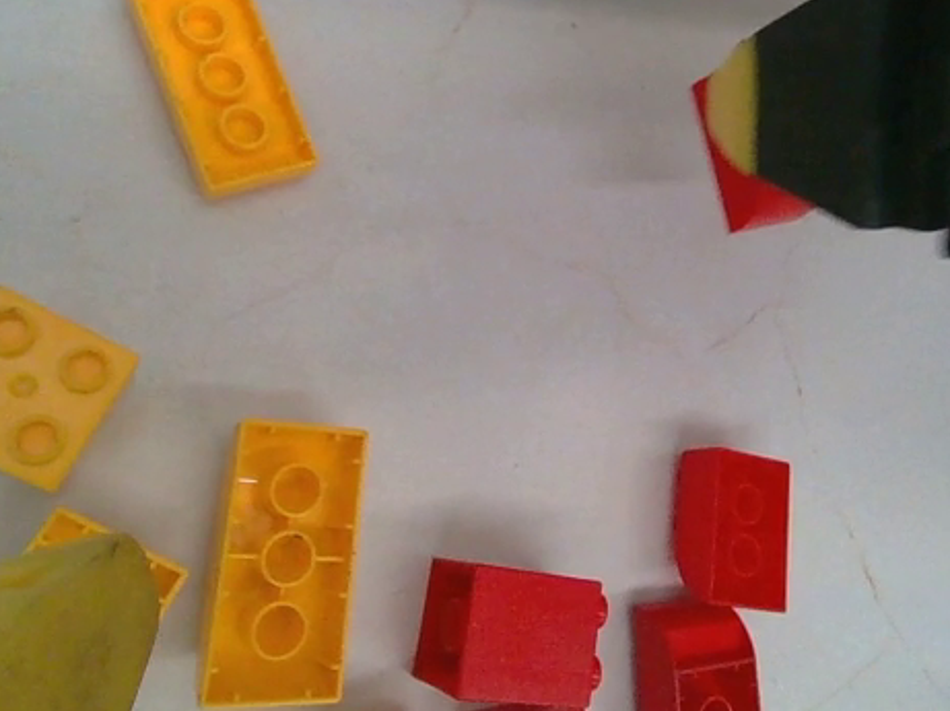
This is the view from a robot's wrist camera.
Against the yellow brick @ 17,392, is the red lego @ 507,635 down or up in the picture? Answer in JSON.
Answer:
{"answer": "down"}
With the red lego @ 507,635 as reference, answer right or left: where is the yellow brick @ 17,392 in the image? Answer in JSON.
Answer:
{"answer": "left"}
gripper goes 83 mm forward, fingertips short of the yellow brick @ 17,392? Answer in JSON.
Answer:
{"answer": false}
